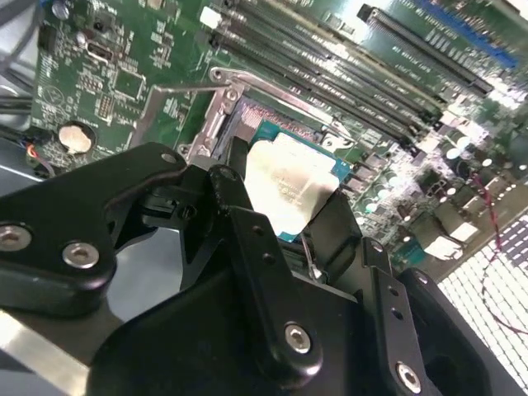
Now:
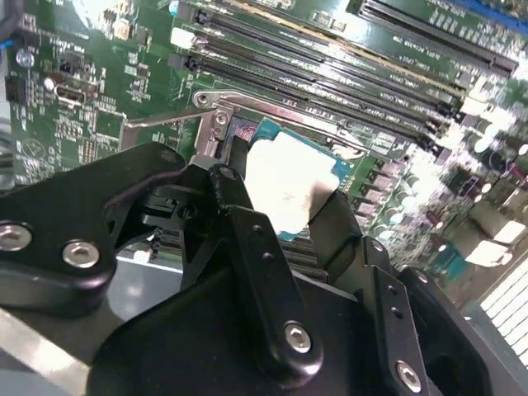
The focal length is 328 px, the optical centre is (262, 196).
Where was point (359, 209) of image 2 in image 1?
hidden
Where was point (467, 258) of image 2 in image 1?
[425, 250]
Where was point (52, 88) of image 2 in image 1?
[83, 43]
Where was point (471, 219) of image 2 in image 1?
[435, 217]
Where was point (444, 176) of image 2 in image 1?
[418, 177]
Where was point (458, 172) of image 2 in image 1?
[430, 174]
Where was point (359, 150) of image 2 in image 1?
[348, 141]
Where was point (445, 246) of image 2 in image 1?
[410, 238]
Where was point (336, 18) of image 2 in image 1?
[346, 22]
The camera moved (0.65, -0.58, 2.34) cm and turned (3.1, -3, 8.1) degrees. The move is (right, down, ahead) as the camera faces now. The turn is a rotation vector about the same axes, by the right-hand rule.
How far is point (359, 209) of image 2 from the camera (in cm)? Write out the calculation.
Match in image 1: hidden, so can't triangulate
Depth ≈ 21.3 cm
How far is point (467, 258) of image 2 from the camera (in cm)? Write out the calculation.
Match in image 1: (425, 250)
Lens distortion: small
With the camera's turn undone = (425, 250) rotated by (-3.1, 3, -8.1) degrees = (456, 244)
Disparity in y = 244 - 258 = -14 px
Pixels from centre = 244 - 196 = 48 px
Depth = (focal length · move down - pixels from centre · move ahead) / disparity = (328 · (-0.58) - 48 · 2.34) / (-14) = (-190.24 - 112.32) / (-14) = -302.56 / (-14) = 21.6 cm
